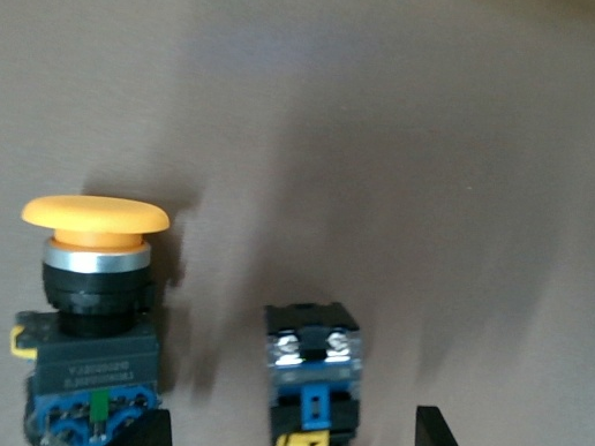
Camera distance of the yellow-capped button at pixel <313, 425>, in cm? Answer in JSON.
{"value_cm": 13.3}

